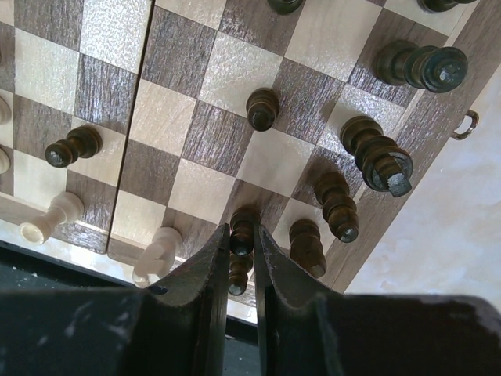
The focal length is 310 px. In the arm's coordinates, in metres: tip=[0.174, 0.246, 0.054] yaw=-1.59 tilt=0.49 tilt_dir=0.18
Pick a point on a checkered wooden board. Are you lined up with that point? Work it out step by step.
Checkered wooden board: at (75, 66)
Where the gripper would land: (242, 232)
Offset right in the picture ≈ -0.080 m
Offset up in the picture ≈ 0.073 m
Picture right, in the arm's axes = (cos(yaw), sin(yaw)) = (cos(-1.59), sin(-1.59)) = (-0.019, -1.000)
Picture up, in the arm's axes = (-sin(yaw), cos(yaw)) = (1.000, -0.019)
Move = offset right · picture right + offset up · picture up = -0.080 · (-0.019, -1.000) + 0.073 · (1.000, -0.019) = (0.075, 0.079) m
New position = tip + move = (0.174, 0.246) + (0.075, 0.079) = (0.249, 0.325) m
Distance to move = √(0.075² + 0.079²) = 0.109 m
Lined up (within 0.02 m)? 0.109 ≥ 0.02, so no
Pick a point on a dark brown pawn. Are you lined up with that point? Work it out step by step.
Dark brown pawn: at (82, 142)
Where the gripper would land: (242, 232)
Offset right in the picture ≈ -0.077 m
Offset up in the picture ≈ 0.041 m
Picture right, in the arm's axes = (cos(yaw), sin(yaw)) = (cos(-1.59), sin(-1.59)) = (-0.019, -1.000)
Picture up, in the arm's axes = (-sin(yaw), cos(yaw)) = (1.000, -0.019)
Move = offset right · picture right + offset up · picture up = -0.077 · (-0.019, -1.000) + 0.041 · (1.000, -0.019) = (0.042, 0.076) m
New position = tip + move = (0.174, 0.246) + (0.042, 0.076) = (0.216, 0.322) m
Distance to move = √(0.042² + 0.076²) = 0.087 m
Lined up (within 0.02 m)? 0.087 ≥ 0.02, so no
